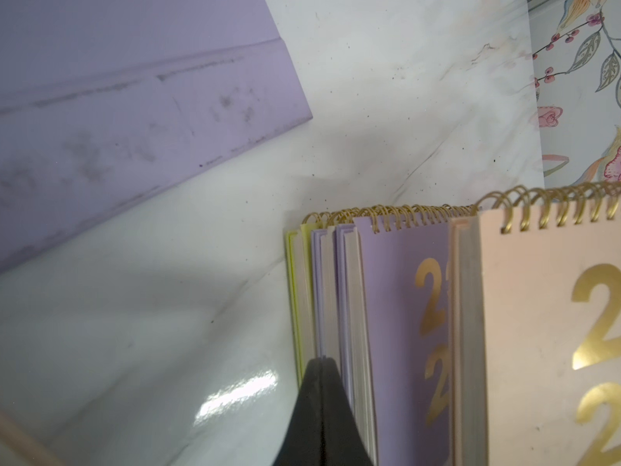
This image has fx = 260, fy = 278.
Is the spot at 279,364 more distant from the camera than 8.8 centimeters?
yes

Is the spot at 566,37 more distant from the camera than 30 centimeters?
yes

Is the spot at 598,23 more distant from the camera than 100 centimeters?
no

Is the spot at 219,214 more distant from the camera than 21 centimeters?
no

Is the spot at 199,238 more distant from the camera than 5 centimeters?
yes

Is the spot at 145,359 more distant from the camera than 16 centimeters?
no

